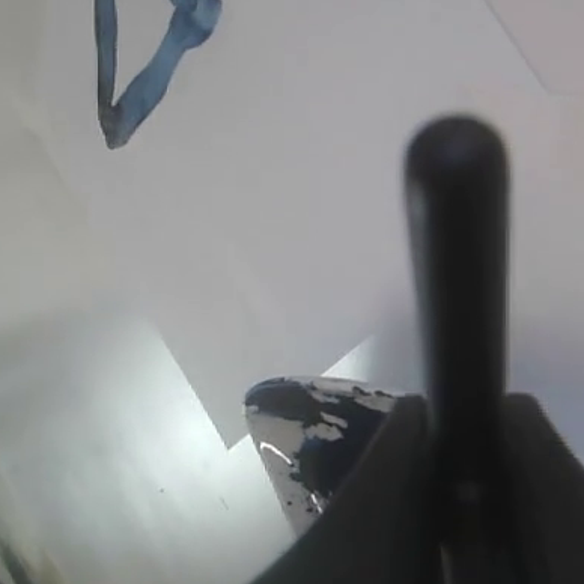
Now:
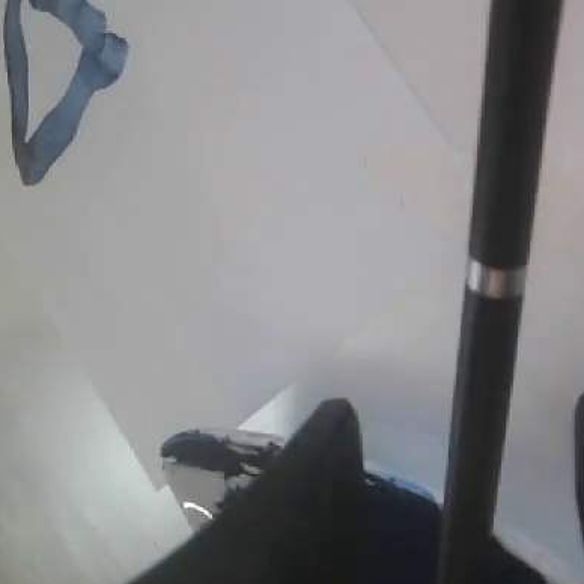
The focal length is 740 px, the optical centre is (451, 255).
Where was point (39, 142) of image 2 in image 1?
[127, 104]
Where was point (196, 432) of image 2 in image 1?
[280, 380]
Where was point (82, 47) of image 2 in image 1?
[174, 7]
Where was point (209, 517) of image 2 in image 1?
[290, 465]
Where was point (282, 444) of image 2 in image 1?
[367, 389]
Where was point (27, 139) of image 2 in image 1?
[114, 102]
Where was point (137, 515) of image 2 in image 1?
[205, 473]
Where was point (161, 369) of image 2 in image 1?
[238, 325]
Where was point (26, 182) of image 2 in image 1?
[111, 146]
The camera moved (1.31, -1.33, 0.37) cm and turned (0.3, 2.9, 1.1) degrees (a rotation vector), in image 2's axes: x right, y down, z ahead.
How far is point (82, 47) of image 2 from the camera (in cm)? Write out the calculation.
Match in image 1: (174, 7)
Lens distortion: small
With the camera's turn undone = (174, 7) rotated by (-0.3, -2.9, -1.1) degrees = (126, 12)
Shift in x = 126 - 82 = 44 px
Pixels from centre = 126 - 451 = -325 px
Depth = (focal length · move right - pixels from centre · move ahead) / shift = (740 · 1.31 - (-325) · 0.37) / 44 = (969.4 - (-120.25)) / 44 = 1089.65 / 44 = 24.8 cm
